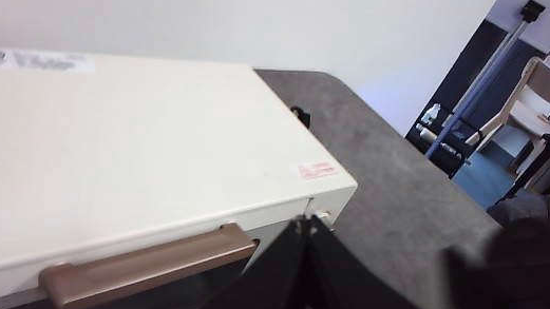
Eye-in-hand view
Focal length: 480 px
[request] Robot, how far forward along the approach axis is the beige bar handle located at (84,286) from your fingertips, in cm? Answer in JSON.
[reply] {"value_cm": 10.5}
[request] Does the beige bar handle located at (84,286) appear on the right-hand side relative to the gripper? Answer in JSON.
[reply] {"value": false}
